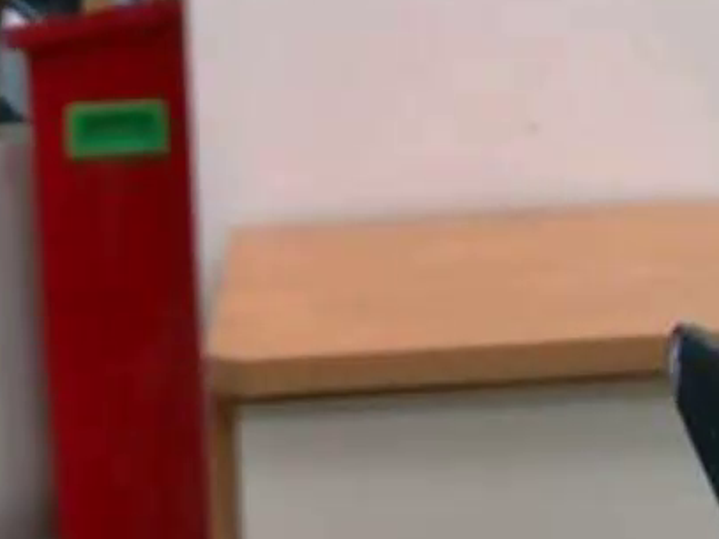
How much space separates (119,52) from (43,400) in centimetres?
37.2

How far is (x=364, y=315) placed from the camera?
1.401 feet

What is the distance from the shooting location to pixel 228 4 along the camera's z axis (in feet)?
2.223

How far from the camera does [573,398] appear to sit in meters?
0.385

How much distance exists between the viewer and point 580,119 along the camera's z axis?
2.358ft

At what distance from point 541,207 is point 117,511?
0.471m

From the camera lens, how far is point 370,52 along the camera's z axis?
694 mm

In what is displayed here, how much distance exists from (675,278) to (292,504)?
22.3cm

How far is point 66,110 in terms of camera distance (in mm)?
799

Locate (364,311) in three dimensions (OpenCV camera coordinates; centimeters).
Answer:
(0.1, 1.6, 43.4)

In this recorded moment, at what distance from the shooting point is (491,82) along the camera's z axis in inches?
27.85

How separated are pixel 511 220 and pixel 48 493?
2.144ft

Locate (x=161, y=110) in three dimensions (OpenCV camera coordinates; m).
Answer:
(-0.188, -0.112, 0.804)

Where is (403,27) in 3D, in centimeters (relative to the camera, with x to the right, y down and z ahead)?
(3.1, -14.0, 69.5)

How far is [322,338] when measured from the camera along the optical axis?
0.391m

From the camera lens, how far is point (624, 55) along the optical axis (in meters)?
0.717

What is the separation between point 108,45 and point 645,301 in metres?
0.543

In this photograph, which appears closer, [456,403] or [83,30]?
[456,403]

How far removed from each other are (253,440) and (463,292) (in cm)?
14.1
